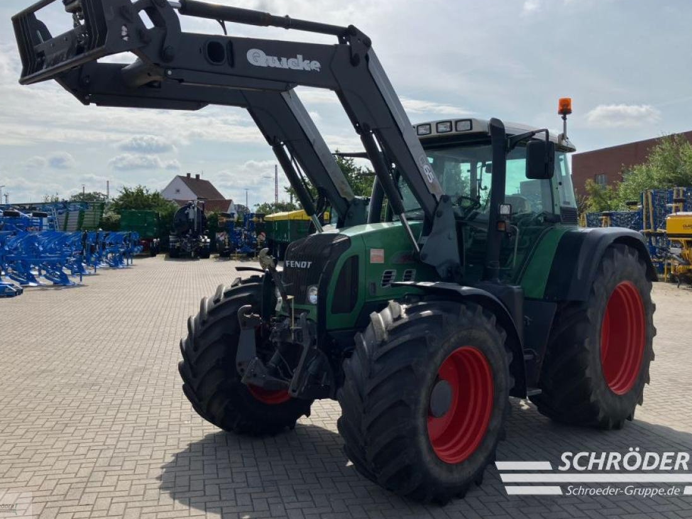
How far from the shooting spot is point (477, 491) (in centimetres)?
431

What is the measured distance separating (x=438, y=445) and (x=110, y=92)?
3160mm

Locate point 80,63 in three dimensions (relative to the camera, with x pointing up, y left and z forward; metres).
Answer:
(1.07, 1.44, 3.56)

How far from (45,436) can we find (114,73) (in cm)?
293

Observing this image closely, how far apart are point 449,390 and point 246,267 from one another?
229 centimetres

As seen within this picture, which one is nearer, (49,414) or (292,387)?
(292,387)

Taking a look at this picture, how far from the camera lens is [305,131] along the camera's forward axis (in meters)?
5.31

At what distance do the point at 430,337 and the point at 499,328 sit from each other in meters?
0.87

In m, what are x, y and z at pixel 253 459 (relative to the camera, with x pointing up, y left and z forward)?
(-1.46, 0.68, 4.84)

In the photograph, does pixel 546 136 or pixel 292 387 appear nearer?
pixel 292 387

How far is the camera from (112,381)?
281 inches

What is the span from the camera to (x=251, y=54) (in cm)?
393

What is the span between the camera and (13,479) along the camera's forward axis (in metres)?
4.39

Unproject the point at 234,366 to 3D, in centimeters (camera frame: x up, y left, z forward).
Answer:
(-81, 85, 502)

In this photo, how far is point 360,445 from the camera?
3.75 m

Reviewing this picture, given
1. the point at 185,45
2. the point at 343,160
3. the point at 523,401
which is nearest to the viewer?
the point at 185,45

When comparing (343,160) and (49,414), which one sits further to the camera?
(343,160)

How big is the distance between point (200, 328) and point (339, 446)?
1.42 meters

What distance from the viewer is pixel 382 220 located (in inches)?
233

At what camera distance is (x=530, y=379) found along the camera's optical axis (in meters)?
5.02

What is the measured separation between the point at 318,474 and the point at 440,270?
66.1 inches

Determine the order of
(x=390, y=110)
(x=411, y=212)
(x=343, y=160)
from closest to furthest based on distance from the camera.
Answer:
(x=390, y=110) < (x=411, y=212) < (x=343, y=160)

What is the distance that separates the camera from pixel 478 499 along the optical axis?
419 centimetres
